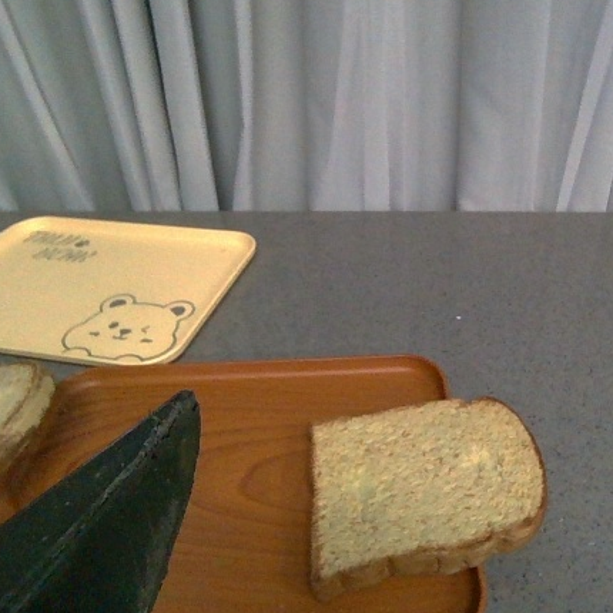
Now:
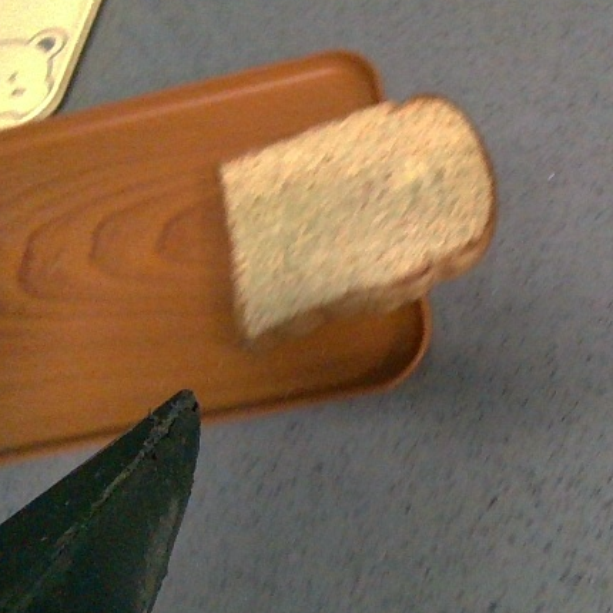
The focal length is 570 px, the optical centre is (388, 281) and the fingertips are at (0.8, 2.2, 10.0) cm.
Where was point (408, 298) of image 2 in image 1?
[469, 563]
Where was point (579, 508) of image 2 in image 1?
out of view
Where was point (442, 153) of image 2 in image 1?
[502, 443]
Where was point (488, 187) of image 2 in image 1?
[540, 476]
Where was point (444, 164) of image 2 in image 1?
[503, 452]
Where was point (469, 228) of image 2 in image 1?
[525, 507]
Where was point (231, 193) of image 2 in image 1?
[320, 449]
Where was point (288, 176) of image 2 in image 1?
[371, 442]
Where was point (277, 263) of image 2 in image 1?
[355, 513]
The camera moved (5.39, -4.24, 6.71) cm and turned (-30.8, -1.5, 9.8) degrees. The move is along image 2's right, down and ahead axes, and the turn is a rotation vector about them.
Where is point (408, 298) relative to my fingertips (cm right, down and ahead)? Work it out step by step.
Match in image 1: (469, 563)
Lens distortion: small
Corrected for the turn = (469, 563) rotated by (30.8, 1.5, -9.8) degrees = (494, 221)
Shift in x = 494 - 408 = 86 px
Pixels from centre = 494 - 388 = 106 px
Depth = (focal length * move right - pixels from centre * move ahead) / shift = (570 * 5.39 - 106 * 6.71) / 86 = (3072.3 - 711.26) / 86 = 2361.04 / 86 = 27.5 cm
Right of the camera = (x - centre x) * depth / focal length = (408 - 388) * 27.5 / 570 = 1.0 cm
Down from the camera = (y - centre y) * depth / focal length = (298 - 281) * 27.5 / 570 = 0.8 cm
From the fingertips = (right, down, depth) - fingertips = (1.0, 0.8, 27.5) - (0.8, 2.2, 10.0) = (0.2, -1.4, 17.5) cm
Between the fingers? no
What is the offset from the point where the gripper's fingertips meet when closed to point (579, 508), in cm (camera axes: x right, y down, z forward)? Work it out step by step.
Match in image 1: out of view, so can't triangulate
Depth by eye: about 24.3 cm
Right of the camera = (x - centre x) * depth / focal length = (579 - 388) * 24.3 / 570 = 8.1 cm
Down from the camera = (y - centre y) * depth / focal length = (508 - 281) * 24.3 / 570 = 9.7 cm
From the fingertips = (right, down, depth) - fingertips = (8.1, 9.7, 24.3) - (0.8, 2.2, 10.0) = (7.3, 7.5, 14.3) cm
Between the fingers? no
